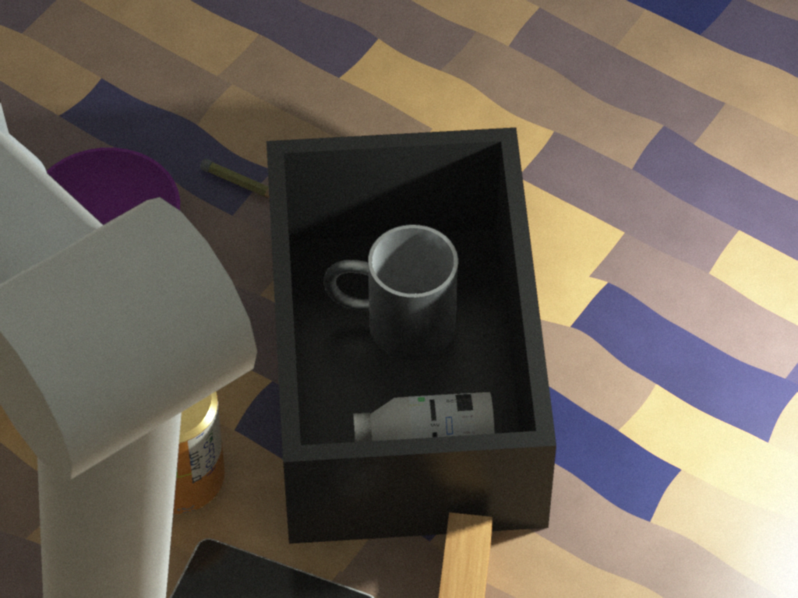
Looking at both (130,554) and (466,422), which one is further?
(466,422)

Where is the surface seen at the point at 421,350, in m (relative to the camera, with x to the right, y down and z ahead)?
(0.018, 0.041, 2.016)

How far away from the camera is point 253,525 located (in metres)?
1.941

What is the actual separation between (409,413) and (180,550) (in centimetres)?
20.5

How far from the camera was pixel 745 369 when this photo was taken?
79.71 inches

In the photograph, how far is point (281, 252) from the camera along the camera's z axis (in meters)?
1.943

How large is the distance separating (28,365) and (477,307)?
35.96 inches

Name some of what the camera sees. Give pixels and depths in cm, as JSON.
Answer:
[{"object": "pencil", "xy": [234, 177], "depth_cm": 212.5}]

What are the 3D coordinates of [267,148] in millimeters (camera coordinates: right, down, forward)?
(-104, -120, 2002)

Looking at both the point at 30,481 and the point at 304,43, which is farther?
the point at 304,43

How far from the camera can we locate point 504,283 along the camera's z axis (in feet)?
6.733

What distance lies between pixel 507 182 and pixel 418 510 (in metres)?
0.272

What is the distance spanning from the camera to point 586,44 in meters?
2.223

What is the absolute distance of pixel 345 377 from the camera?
2.017 metres

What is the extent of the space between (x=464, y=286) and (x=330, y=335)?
11.9 centimetres

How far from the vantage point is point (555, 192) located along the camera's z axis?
6.981 feet

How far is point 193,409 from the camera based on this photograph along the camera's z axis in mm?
1872

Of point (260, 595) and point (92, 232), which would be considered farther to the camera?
point (260, 595)
